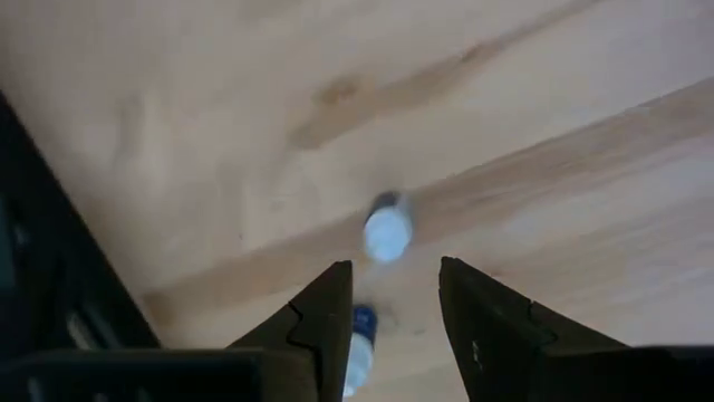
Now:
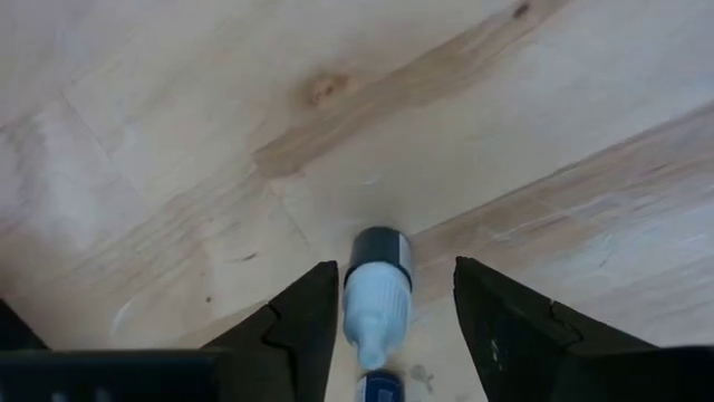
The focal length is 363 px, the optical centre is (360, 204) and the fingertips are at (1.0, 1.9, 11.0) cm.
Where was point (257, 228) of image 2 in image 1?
[286, 184]
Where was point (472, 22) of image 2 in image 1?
[443, 57]
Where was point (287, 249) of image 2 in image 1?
[306, 201]
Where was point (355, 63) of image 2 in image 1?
[363, 78]
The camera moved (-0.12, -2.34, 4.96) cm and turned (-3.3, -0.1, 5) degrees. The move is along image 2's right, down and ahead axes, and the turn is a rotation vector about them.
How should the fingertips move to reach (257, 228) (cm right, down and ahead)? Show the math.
In image 1: (286, 184)
Lens distortion: small
Corrected for the turn = (286, 184) rotated by (3.3, 0.1, -5) degrees = (284, 170)
Shift in y = 170 - 228 = -58 px
Pixels from centre = 170 - 204 = -34 px
Depth = (focal length × move down - pixels from centre × move ahead) / shift = (363 × (-2.34) - (-34) × 4.96) / (-58) = (-849.42 - (-168.64)) / (-58) = -680.78 / (-58) = 11.7 cm
Right of the camera = (x - centre x) × depth / focal length = (257 - 360) × 11.7 / 363 = -3.3 cm
Down from the camera = (y - centre y) × depth / focal length = (228 - 204) × 11.7 / 363 = 0.8 cm
Offset = (right, down, depth) - fingertips = (-3.3, 0.8, 11.7) - (1.0, 1.9, 11.0) = (-4.3, -1.1, 0.7) cm
Between the fingers? maybe
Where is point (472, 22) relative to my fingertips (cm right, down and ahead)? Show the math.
In image 1: (443, 57)
Lens distortion: small
Corrected for the turn = (443, 57) rotated by (3.3, 0.1, -5) degrees = (431, 25)
Shift in x = 431 - 472 = -41 px
Pixels from centre = 431 - 360 = 71 px
Depth = (focal length × move right - pixels from centre × move ahead) / shift = (363 × (-0.12) - 71 × 4.96) / (-41) = (-43.56 - 352.16) / (-41) = -395.72 / (-41) = 9.7 cm
Right of the camera = (x - centre x) × depth / focal length = (472 - 360) × 9.7 / 363 = 3.0 cm
Down from the camera = (y - centre y) × depth / focal length = (22 - 204) × 9.7 / 363 = -4.9 cm
Offset = (right, down, depth) - fingertips = (3.0, -4.9, 9.7) - (1.0, 1.9, 11.0) = (2.0, -6.8, -1.3) cm
Between the fingers? no
